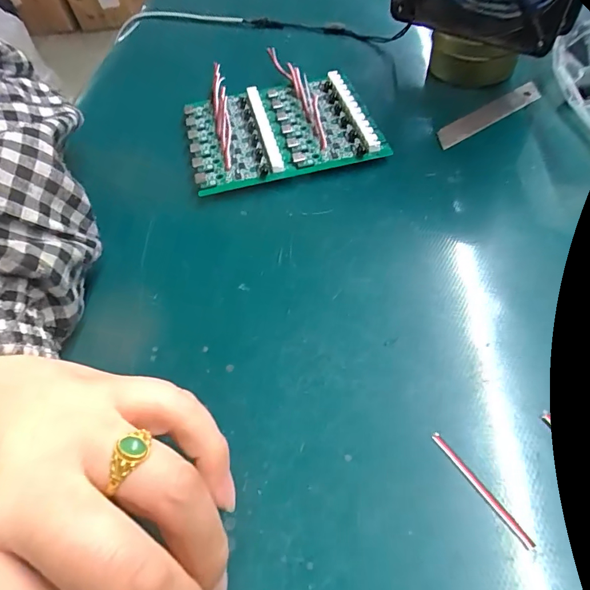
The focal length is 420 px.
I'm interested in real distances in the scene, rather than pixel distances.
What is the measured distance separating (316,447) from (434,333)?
0.08 m

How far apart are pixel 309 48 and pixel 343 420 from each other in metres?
0.36

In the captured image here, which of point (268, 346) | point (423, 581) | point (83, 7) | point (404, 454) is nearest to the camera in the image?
point (423, 581)

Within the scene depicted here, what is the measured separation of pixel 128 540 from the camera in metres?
0.11

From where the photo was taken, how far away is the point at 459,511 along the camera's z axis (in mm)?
155

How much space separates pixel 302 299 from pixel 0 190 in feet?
0.46

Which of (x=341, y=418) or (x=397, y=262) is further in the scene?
(x=397, y=262)

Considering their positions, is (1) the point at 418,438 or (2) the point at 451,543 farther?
(1) the point at 418,438

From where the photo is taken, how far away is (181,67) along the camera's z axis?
1.588 ft

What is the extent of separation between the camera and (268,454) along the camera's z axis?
0.570ft

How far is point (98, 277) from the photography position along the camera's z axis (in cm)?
24.6

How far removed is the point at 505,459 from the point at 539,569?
36 millimetres

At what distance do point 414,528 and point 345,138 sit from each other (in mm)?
225

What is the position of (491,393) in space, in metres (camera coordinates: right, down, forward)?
(0.085, 0.043, 0.180)

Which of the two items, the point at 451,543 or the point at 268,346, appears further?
the point at 268,346

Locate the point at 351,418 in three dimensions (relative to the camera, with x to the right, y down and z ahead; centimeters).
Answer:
(2.5, 5.3, 18.0)

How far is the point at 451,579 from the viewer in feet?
0.47

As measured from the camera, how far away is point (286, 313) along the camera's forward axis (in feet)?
0.70

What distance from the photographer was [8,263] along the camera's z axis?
163 mm

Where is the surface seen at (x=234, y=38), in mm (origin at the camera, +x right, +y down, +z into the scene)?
(-61, -257, 417)

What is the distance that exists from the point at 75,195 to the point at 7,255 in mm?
53

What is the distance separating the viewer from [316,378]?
7.57 inches

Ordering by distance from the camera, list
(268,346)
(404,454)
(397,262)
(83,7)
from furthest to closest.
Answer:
(83,7), (397,262), (268,346), (404,454)
